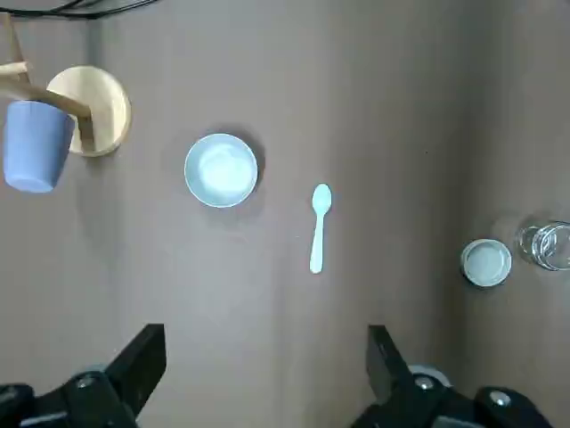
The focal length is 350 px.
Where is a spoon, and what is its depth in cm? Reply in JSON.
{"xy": [321, 196], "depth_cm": 61.1}
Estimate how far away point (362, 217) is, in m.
0.616
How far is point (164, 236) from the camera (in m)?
0.622
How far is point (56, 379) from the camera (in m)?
0.652
